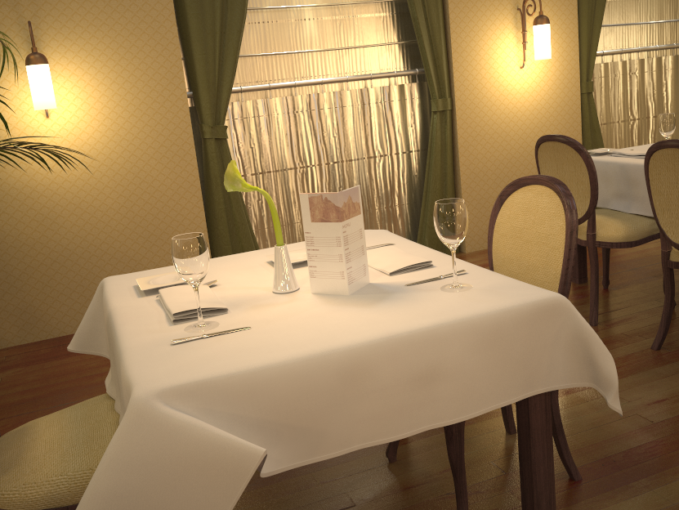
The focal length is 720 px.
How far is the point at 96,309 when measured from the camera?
95.0 inches

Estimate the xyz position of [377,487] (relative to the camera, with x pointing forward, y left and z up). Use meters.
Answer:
(2.39, -0.12, -0.76)

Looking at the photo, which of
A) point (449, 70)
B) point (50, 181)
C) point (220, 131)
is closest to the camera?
point (50, 181)

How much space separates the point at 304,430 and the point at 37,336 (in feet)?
10.8

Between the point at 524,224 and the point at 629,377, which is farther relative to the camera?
the point at 629,377

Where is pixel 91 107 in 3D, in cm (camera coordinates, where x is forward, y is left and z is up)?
(422, 143, 85)

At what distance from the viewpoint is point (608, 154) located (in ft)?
13.3

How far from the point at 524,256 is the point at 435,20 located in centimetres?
306

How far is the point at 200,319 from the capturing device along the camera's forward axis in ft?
5.81

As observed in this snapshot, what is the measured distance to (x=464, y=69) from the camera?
5.03 meters

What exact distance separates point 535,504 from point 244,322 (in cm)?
89

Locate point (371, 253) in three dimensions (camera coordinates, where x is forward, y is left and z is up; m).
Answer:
(2.26, -0.10, 0.00)

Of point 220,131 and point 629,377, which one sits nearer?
point 629,377

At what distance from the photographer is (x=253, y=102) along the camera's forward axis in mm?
4747

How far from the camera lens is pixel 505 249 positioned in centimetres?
239

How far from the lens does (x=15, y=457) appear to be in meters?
1.82

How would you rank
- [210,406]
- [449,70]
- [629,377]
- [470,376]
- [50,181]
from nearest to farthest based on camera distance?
[210,406], [470,376], [629,377], [50,181], [449,70]

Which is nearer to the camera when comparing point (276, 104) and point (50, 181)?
point (50, 181)

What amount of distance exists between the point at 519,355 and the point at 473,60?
372 cm

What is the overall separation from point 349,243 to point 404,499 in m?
0.92

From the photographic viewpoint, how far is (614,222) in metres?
3.59

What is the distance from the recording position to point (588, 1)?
5.31 m

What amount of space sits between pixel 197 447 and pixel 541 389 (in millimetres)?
858
